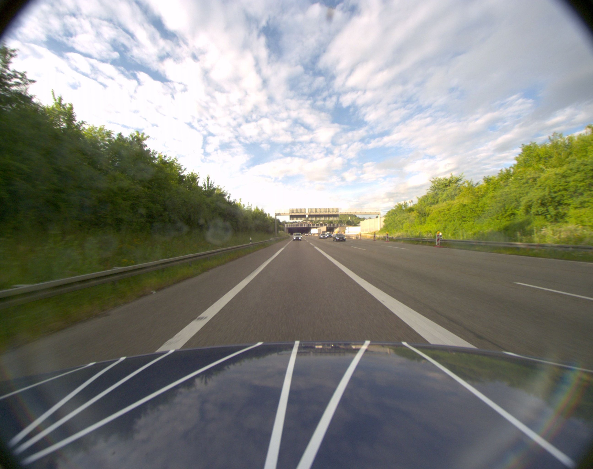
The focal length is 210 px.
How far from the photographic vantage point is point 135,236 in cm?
1206

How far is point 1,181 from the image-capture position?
6.31m

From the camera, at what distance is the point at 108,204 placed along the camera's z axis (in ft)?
36.6

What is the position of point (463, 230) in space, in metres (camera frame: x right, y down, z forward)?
(18.84, -0.76, 23.62)

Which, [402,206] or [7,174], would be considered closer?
[7,174]

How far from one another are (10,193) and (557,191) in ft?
105

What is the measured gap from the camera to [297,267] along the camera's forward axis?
10084 millimetres

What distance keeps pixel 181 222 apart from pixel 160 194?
9.92 ft

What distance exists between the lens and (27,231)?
24.3 ft

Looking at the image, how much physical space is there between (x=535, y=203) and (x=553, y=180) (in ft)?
6.63

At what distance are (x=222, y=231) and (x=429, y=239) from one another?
82.6 feet

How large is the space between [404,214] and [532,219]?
28.1 metres

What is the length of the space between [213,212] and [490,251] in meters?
25.7

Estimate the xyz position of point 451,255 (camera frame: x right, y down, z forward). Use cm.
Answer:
(998, 119, 1353)

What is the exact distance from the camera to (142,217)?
43.8 ft

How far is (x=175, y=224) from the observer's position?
15370 millimetres

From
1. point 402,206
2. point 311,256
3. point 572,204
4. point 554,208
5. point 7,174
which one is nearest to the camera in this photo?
point 7,174

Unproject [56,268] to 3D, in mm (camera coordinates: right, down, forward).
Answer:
(-6846, 905, 5911)

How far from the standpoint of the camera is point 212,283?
7.43 meters

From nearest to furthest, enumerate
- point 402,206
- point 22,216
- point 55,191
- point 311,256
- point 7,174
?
point 7,174 < point 22,216 < point 55,191 < point 311,256 < point 402,206

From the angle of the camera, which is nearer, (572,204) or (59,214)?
(59,214)

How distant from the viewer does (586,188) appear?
1530 cm

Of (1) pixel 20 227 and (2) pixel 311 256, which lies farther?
(2) pixel 311 256
